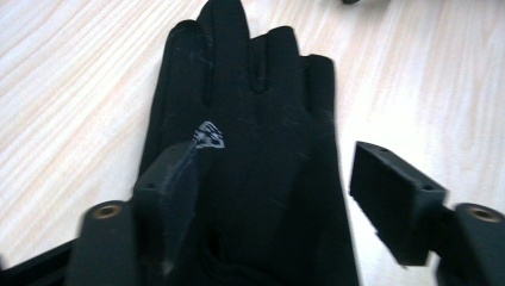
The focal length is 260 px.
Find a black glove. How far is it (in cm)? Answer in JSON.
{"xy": [256, 119], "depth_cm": 15.5}
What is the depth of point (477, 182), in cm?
15.7
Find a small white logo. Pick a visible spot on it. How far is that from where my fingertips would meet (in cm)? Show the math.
Where the fingertips would meet: pixel (274, 160), depth ≈ 11.4 cm
Small white logo: pixel (209, 136), depth ≈ 14.5 cm
Forward = object depth − fingertip depth = 14.5 − 11.4 = 3.1 cm
Right of the fingertips ≈ -3.4 cm
Down from the fingertips ≈ -1.1 cm
Distance = √(forward² + right² + down²) = √(3.1² + (-3.4)² + (-1.1)²) = 4.7 cm
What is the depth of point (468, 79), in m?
0.187
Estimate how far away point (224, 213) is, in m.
0.125
